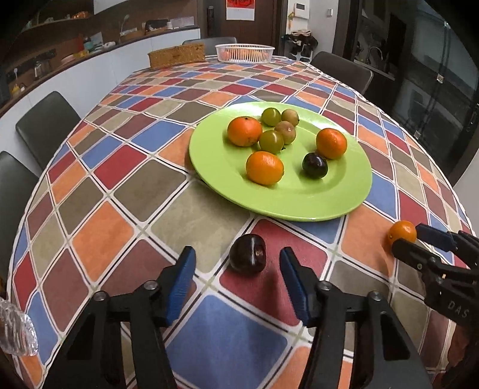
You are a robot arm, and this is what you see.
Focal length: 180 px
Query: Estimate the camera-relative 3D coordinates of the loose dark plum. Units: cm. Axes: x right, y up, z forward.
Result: 0.7, -3.3, 11.8
